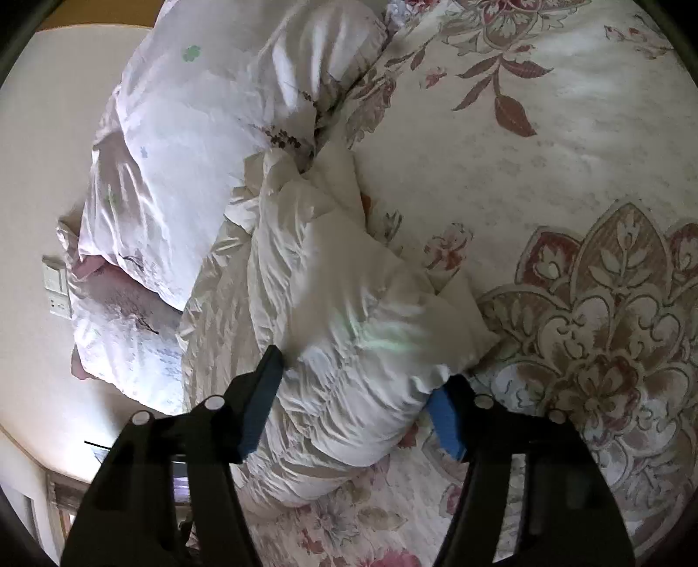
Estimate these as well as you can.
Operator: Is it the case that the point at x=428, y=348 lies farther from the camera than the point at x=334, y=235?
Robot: No.
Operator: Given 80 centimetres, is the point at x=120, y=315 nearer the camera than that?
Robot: Yes.
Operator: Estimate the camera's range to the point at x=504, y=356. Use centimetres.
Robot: 9.0 centimetres.
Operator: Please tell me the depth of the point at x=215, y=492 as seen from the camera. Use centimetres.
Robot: 4.2 centimetres.
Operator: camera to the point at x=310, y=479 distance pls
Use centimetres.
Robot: 11.8 centimetres.
